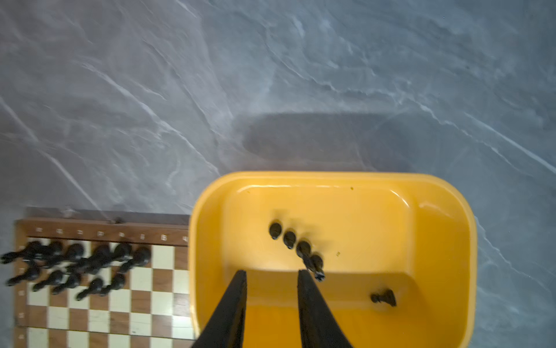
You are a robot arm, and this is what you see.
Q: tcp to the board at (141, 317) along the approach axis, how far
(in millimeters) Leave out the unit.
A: 71
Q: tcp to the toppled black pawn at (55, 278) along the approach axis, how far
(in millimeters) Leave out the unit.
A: 88
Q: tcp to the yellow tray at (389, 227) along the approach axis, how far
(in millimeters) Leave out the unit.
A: 110
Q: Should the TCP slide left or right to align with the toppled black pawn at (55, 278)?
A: left
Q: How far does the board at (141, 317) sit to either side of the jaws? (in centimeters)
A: 15.0 left
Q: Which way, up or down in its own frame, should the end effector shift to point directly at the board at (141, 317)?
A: down
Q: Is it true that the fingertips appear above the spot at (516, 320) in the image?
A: yes
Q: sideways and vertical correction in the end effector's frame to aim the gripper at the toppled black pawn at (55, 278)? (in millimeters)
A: 248 left / 120 down
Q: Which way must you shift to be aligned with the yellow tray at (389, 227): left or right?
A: right
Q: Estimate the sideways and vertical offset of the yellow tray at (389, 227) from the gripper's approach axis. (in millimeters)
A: 139 right / 72 down
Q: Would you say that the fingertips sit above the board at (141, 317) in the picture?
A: yes
